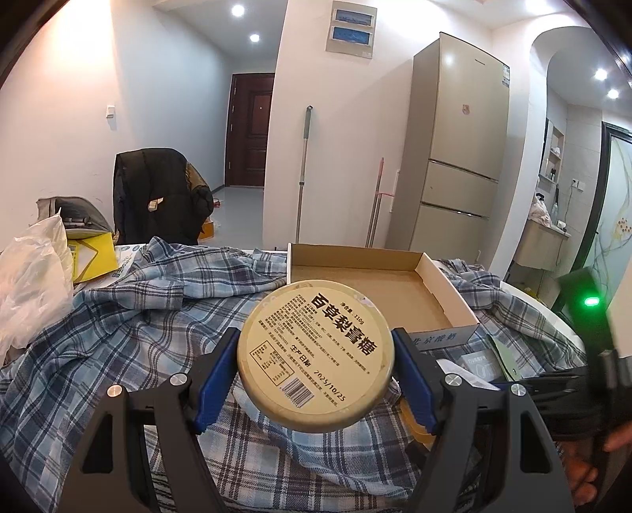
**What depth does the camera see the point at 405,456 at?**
The camera is 14.8 cm from the point at 405,456.

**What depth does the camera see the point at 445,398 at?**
The camera is 6.4 cm from the point at 445,398.

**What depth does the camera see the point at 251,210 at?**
The camera is 298.0 cm from the point at 251,210.

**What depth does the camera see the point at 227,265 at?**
The camera is 34.6 cm from the point at 227,265.

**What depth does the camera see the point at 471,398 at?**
The camera is 5.8 cm from the point at 471,398.

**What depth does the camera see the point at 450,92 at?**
The camera is 88.7 cm from the point at 450,92.

